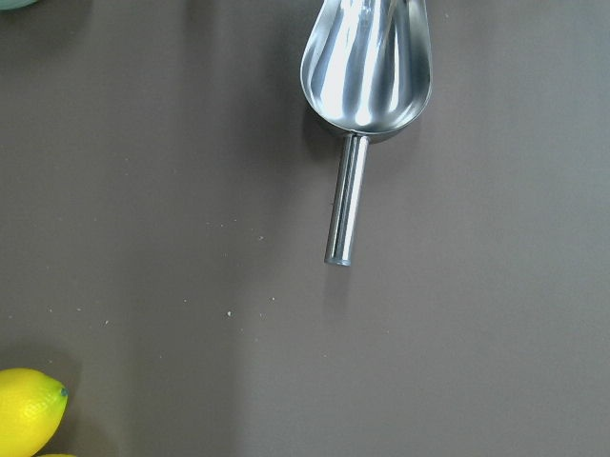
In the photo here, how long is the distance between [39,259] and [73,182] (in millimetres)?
68

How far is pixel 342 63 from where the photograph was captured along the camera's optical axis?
1.126ft

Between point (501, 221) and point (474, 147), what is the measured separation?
6.6 centimetres

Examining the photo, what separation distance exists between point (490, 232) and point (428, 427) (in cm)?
16.6

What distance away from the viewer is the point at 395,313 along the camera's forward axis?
14.14 inches

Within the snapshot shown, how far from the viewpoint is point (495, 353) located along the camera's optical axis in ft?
1.180

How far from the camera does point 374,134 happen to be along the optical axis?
0.315 metres

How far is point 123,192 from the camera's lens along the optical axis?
0.359 m

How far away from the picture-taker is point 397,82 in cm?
34.2

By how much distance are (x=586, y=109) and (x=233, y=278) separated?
328mm

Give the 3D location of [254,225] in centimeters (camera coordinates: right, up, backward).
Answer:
(-4.2, 0.2, -36.0)

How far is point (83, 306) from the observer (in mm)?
354

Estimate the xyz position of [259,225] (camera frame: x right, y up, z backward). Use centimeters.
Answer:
(-3.8, 0.2, -36.0)

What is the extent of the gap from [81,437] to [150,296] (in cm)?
12.4

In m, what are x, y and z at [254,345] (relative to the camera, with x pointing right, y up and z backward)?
(-0.042, -0.095, -0.356)

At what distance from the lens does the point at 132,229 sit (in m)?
0.358

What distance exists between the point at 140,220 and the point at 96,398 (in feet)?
0.480

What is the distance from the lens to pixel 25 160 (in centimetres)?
35.9
